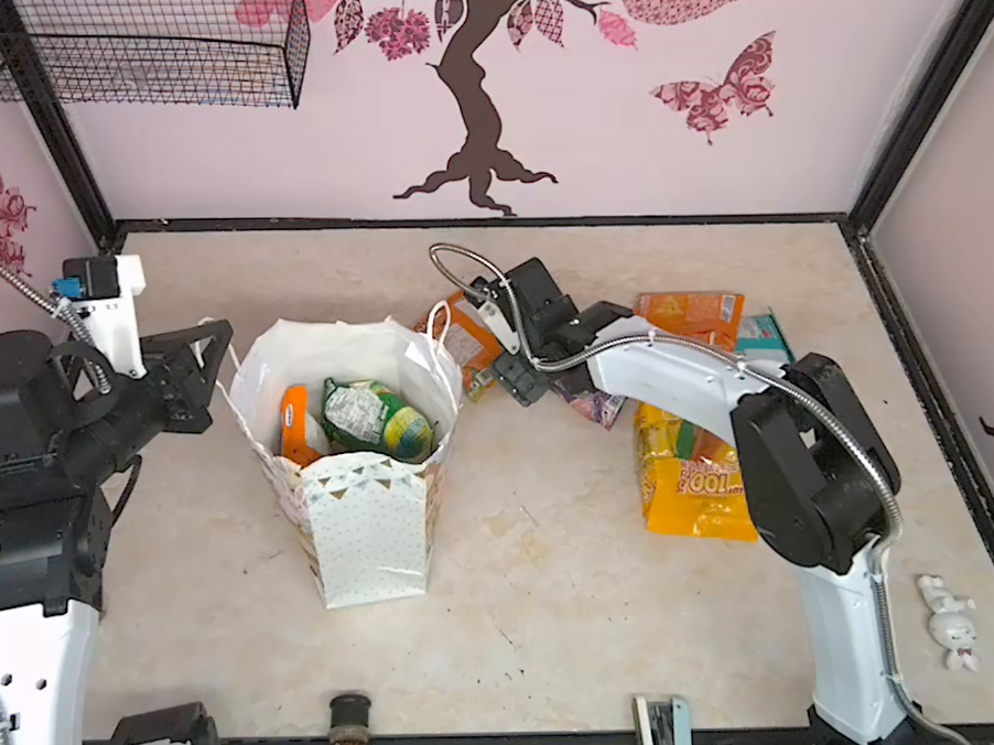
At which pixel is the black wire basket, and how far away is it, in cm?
(83, 30), 97.4 cm
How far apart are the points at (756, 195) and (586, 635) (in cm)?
73.6
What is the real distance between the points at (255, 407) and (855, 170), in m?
0.986
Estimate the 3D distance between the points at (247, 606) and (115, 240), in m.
0.629
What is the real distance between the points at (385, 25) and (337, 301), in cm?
38.1
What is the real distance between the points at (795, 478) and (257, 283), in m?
0.817
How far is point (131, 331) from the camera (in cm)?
57.8
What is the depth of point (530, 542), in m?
0.915
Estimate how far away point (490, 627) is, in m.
0.855
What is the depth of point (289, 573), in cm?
89.0
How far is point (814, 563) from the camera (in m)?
0.558
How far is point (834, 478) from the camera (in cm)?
56.1
